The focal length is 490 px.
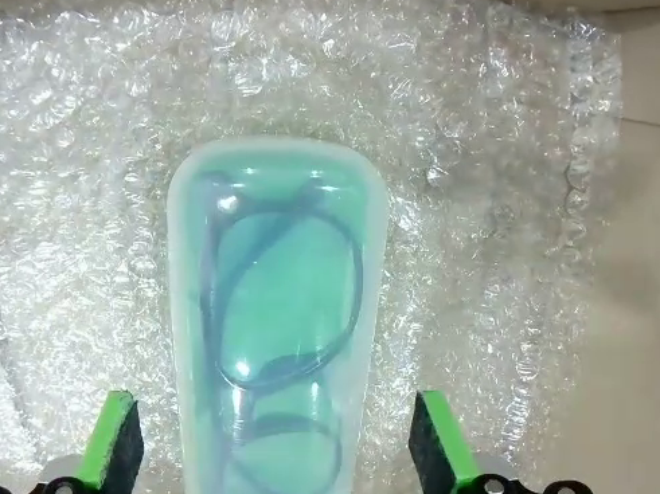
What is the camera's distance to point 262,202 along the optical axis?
5.13 inches

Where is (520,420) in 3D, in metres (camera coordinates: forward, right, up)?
(0.185, 0.081, -0.072)

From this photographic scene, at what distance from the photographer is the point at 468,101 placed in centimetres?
14.5

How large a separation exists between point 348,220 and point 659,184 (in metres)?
0.098

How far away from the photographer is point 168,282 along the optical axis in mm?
156

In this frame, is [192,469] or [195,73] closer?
[195,73]

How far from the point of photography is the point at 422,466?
11.9 centimetres

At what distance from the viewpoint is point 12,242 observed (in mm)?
145

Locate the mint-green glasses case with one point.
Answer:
(277, 352)

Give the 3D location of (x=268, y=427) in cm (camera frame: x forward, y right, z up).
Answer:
(14.8, -2.0, -5.8)

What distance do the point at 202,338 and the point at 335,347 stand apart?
40mm

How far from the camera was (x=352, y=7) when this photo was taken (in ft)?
0.434

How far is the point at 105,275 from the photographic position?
0.502 feet

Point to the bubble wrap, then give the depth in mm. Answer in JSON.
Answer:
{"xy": [499, 215], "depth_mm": 158}

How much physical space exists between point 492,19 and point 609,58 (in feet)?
0.144

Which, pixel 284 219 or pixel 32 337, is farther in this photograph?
pixel 32 337

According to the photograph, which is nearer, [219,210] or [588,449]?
[219,210]

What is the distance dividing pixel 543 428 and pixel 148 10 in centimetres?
21.1

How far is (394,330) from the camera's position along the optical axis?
167 mm
